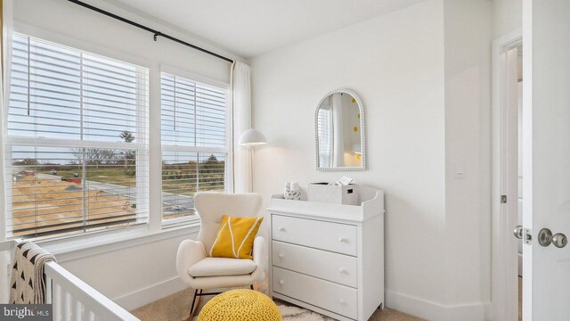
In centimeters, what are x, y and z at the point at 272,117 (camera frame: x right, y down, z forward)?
(-15, -50, 319)

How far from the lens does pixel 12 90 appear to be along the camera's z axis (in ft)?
5.83

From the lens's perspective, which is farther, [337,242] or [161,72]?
[161,72]

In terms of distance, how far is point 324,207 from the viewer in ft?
7.18

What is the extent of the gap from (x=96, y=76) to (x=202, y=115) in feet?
3.34

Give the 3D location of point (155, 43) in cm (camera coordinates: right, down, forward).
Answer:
(-118, -107, 252)

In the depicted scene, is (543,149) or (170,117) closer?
(543,149)

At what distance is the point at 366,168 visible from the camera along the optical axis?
249cm

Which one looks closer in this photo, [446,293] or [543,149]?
[543,149]

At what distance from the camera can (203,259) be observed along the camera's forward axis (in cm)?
229

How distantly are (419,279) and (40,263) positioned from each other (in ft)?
7.86

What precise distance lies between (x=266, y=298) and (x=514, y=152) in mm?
2066

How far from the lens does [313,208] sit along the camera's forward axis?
88.6 inches

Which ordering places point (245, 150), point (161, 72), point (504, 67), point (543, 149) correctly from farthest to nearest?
point (245, 150) > point (161, 72) > point (504, 67) > point (543, 149)

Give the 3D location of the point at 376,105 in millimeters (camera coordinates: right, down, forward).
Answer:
(810, -486, 2443)

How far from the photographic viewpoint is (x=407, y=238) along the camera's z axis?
226 cm

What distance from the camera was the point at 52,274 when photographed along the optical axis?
109 centimetres

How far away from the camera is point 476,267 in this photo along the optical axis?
6.88ft

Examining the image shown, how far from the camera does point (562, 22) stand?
1.10 metres

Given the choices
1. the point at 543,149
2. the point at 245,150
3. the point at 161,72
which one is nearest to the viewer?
the point at 543,149

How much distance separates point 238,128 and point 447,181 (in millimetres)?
2157

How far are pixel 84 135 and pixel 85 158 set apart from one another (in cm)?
18

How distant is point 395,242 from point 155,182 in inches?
85.7
